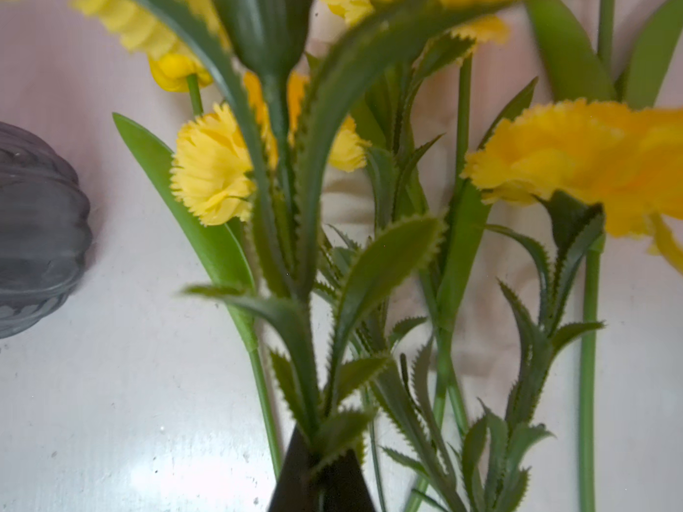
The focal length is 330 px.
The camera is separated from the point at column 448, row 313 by 14.9 cm.
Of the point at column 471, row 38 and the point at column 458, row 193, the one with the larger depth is the point at column 458, row 193.
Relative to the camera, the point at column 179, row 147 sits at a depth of 11.4 cm.
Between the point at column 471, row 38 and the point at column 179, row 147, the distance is 10.0 cm.
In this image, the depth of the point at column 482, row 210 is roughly 14.8 cm.
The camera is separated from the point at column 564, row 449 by 15.7 cm.
